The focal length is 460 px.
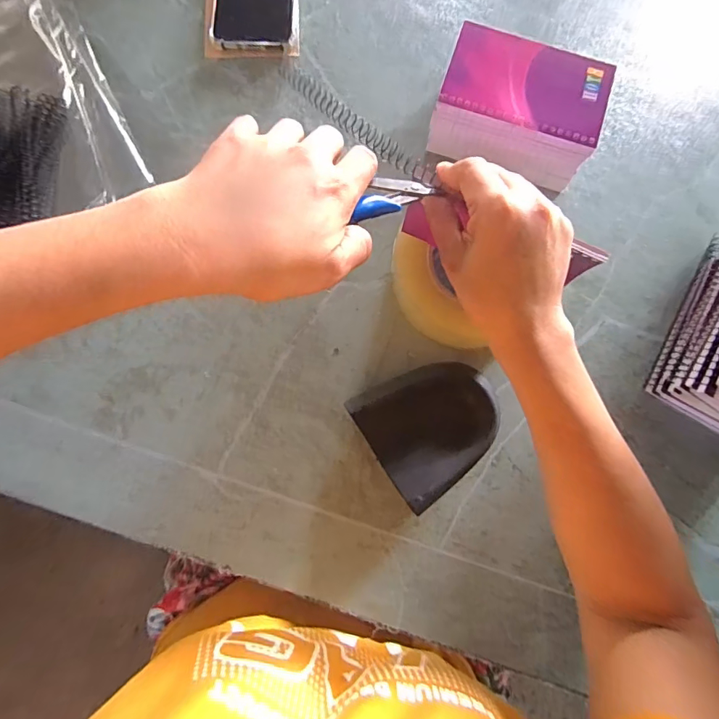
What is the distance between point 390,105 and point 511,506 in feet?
1.251

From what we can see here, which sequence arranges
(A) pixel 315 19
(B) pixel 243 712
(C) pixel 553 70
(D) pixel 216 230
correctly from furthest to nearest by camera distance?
(A) pixel 315 19 → (C) pixel 553 70 → (B) pixel 243 712 → (D) pixel 216 230

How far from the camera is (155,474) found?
15.67 inches

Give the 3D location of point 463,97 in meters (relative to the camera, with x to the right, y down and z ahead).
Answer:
(0.082, -0.207, 0.339)

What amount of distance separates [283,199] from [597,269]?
309mm

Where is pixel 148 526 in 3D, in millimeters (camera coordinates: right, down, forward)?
(-167, 131, 391)

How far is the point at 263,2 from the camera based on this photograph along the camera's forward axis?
16.74 inches

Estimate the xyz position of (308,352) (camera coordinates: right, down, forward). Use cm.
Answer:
(-4.2, -0.8, 39.7)

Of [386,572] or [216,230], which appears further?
[386,572]

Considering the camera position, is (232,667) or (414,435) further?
(414,435)

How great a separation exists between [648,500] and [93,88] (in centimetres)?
56.5

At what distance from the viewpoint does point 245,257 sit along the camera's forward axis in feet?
0.640

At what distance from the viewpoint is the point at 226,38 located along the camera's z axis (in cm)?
42.3

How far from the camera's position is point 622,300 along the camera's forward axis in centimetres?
39.0

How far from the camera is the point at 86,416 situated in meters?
0.399

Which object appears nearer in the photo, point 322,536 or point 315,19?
point 322,536

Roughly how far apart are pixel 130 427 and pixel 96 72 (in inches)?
13.13

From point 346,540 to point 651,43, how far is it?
1.819ft

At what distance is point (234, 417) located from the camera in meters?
0.393

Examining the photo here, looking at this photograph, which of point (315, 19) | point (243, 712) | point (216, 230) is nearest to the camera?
point (216, 230)

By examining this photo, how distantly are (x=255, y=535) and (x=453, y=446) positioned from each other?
0.174m

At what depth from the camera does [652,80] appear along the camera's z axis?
0.412 metres

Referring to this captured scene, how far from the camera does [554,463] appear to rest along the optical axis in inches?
11.03
